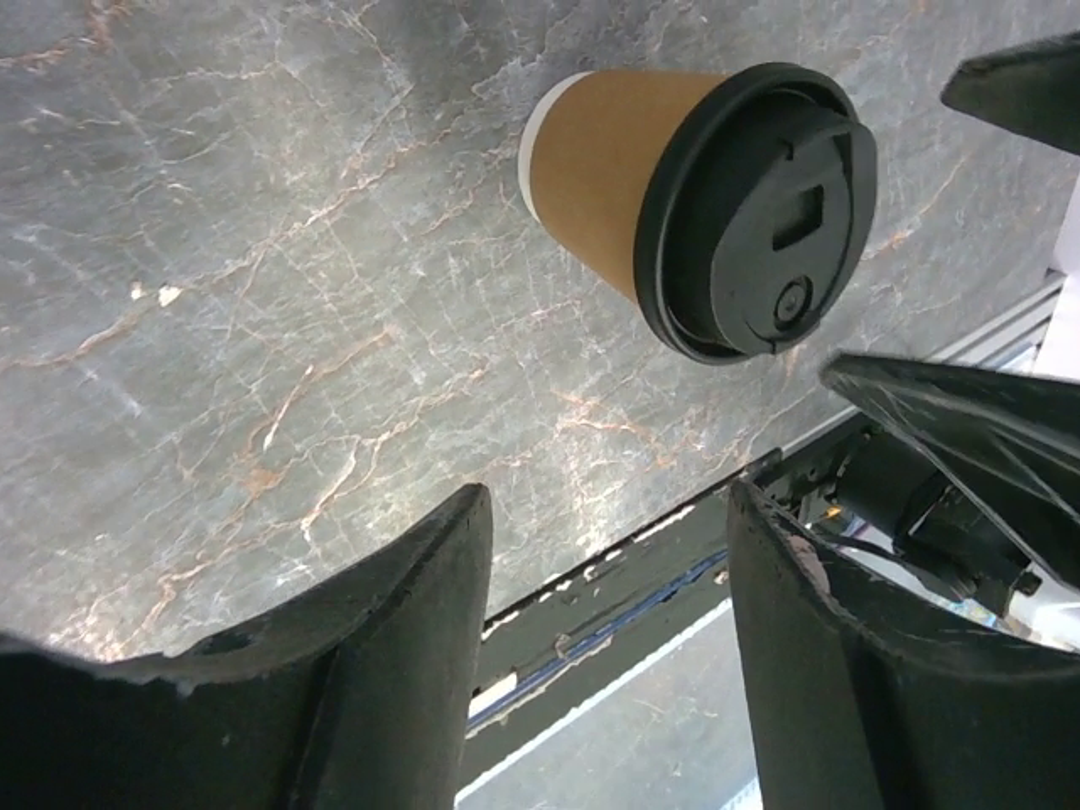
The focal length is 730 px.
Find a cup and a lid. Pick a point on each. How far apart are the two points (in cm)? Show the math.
Cup: pixel (701, 172), depth ≈ 18.6 cm
Lid: pixel (760, 198), depth ≈ 18.3 cm
Difference across the image ≈ 1.6 cm
Depth difference = 18.6 - 18.3 = 0.3 cm
Total distance = √(difference across the image² + depth difference²) = √(1.6² + 0.3²) = 1.6 cm
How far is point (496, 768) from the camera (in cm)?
43.4
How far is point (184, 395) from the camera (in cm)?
22.4
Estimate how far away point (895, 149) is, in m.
0.400
